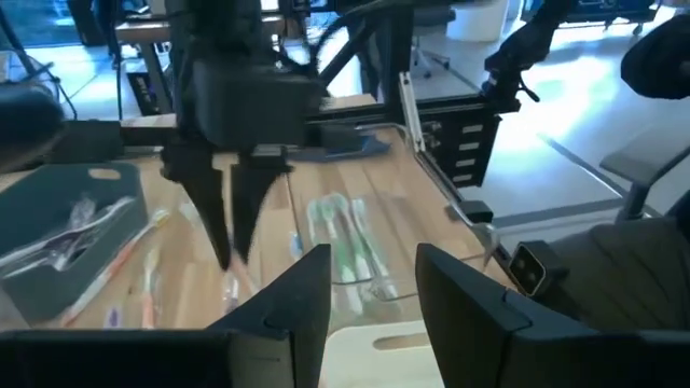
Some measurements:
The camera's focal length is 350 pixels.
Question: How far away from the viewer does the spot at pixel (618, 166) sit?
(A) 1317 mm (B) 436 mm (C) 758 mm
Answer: C

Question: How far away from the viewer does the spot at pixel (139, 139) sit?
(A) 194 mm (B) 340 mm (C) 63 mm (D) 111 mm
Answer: A

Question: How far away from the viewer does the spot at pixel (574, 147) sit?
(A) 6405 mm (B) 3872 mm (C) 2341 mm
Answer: C

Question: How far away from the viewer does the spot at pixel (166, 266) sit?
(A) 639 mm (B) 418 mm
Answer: B

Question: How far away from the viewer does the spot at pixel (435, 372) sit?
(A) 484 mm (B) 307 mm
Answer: B

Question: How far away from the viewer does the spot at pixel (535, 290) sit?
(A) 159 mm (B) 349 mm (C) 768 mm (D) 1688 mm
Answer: B

